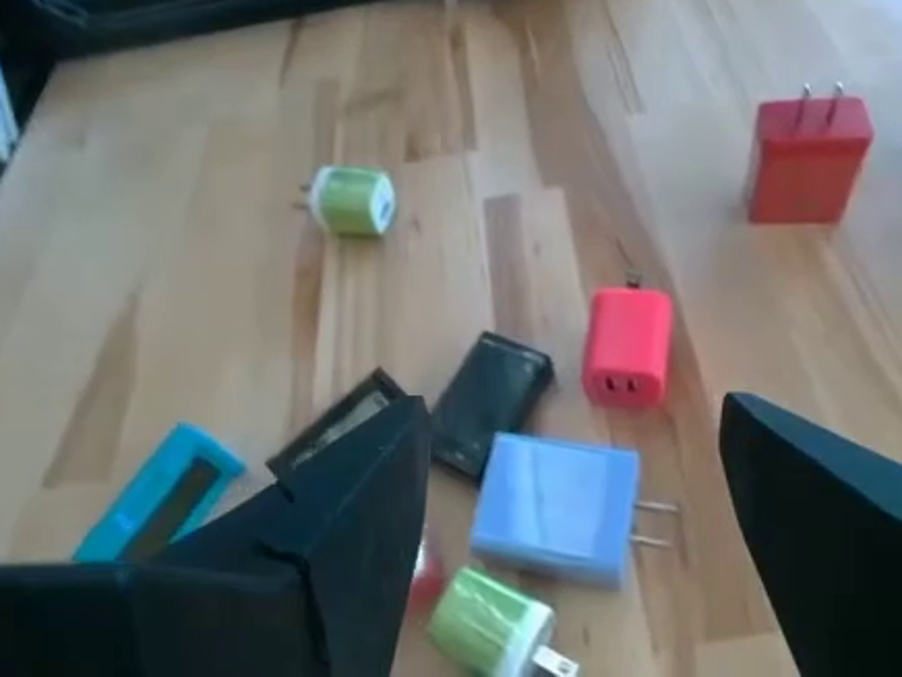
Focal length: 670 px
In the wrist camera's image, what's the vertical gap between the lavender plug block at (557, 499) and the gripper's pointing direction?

down: 9.7 centimetres

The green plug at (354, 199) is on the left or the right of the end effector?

left

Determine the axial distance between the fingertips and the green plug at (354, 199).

about 25.0 centimetres

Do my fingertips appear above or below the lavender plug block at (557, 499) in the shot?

above

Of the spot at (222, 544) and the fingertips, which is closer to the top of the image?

the fingertips

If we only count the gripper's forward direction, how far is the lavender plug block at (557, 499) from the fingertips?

about 10.9 centimetres

